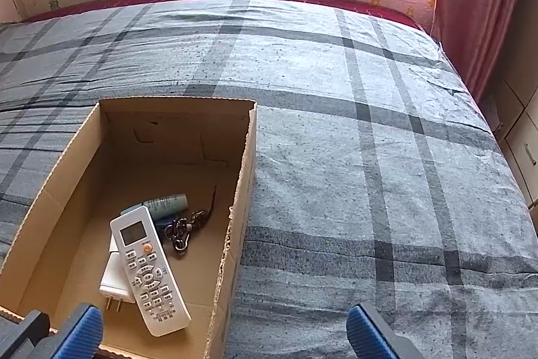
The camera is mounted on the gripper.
[request] If someone dragged the cardboard box seen at 136,148 to the white remote control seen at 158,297, would that drag bring the object closer to the camera or farther from it?
[reply] closer
[request] Ignoring horizontal offset, is the cardboard box seen at 136,148 down or up from the white remote control in the frame?
[reply] up
